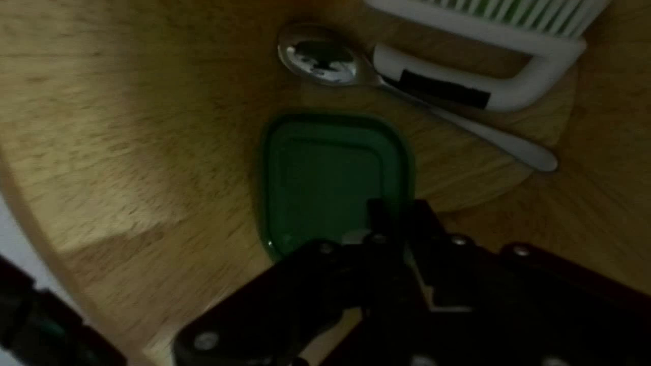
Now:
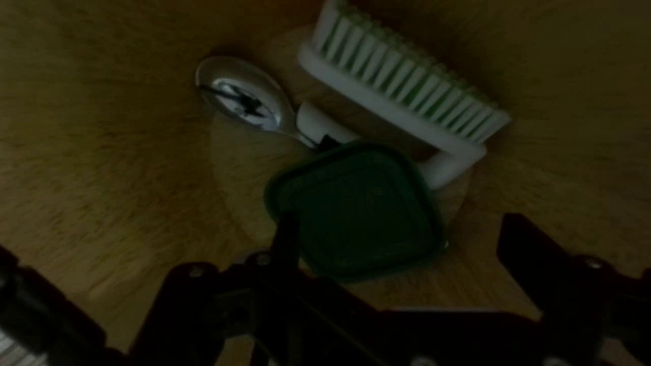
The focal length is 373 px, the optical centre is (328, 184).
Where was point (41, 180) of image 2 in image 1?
[178, 149]
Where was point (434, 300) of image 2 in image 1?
[551, 220]
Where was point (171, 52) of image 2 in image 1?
[253, 26]
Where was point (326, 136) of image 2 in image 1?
[405, 72]
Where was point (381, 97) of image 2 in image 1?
[455, 12]
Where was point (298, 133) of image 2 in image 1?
[377, 78]
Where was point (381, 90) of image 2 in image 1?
[451, 6]
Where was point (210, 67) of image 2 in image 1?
[286, 35]
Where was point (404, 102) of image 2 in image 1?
[477, 12]
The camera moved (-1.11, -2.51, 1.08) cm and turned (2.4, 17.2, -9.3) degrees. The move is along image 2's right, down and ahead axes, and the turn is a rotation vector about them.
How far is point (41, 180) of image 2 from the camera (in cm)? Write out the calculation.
Same point in image 1: (178, 149)
Lens distortion: small
Without the rotation = (178, 149) rotated by (-2.4, -17.2, 9.3) degrees = (35, 121)
Disparity in y = 121 − 180 = -59 px
Pixels from centre = 121 − 184 = -63 px
Depth = (focal length × move down − pixels from centre × move ahead) / disparity = (373 × (-2.51) − (-63) × 1.08) / (-59) = (-936.23 − (-68.04)) / (-59) = -868.19 / (-59) = 14.7 cm
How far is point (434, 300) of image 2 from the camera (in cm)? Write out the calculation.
Same point in image 1: (551, 220)
Lens distortion: small
Without the rotation = (551, 220) rotated by (-2.4, -17.2, 9.3) degrees = (411, 254)
Disparity in y = 254 − 300 = -46 px
Pixels from centre = 254 − 184 = 70 px
Depth = (focal length × move down − pixels from centre × move ahead) / disparity = (373 × (-2.51) − 70 × 1.08) / (-46) = (-936.23 − 75.6) / (-46) = -1011.83 / (-46) = 22.0 cm
